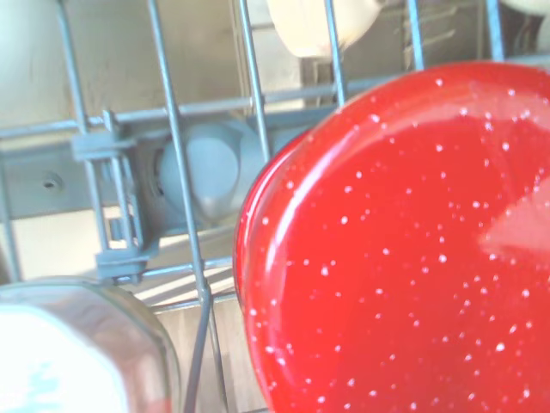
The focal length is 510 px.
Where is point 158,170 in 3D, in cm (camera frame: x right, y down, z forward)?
(-4.9, -1.5, 20.2)

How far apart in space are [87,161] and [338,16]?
28.7 cm

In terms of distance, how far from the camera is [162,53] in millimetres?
188

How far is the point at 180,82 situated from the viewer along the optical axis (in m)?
0.519

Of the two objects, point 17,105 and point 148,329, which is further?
point 17,105

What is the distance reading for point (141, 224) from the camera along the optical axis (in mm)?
193

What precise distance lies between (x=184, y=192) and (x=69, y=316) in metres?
0.080

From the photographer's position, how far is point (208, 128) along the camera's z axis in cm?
19.6

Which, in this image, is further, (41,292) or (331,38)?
(331,38)

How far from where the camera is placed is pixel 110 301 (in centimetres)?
15.9

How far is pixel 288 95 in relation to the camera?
0.648ft

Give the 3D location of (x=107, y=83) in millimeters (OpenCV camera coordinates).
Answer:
(-160, -116, 475)

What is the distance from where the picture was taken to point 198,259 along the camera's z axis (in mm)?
193

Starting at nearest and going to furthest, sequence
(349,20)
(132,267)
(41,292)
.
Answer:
(41,292) < (132,267) < (349,20)

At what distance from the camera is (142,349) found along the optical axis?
0.476 ft

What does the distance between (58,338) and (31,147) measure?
13.7cm

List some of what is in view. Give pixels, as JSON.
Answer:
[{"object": "red mug", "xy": [404, 249]}]

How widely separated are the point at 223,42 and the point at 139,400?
0.446 m
